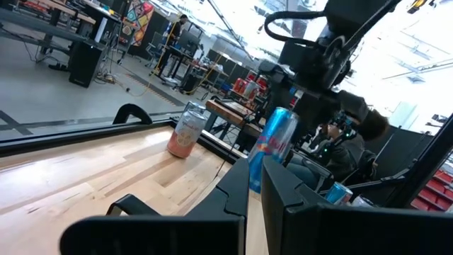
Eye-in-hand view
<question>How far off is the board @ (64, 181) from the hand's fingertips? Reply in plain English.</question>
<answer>Measured from the fingertips, the board @ (64, 181) is 34.8 cm away.</answer>
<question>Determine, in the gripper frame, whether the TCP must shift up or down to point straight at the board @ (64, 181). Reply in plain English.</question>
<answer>To aim directly at the board @ (64, 181), the end effector must shift, in its own frame, down.</answer>
